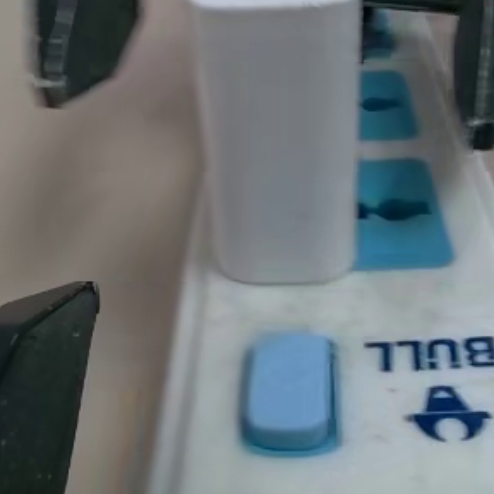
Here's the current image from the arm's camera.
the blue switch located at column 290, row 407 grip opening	1.3 centimeters.
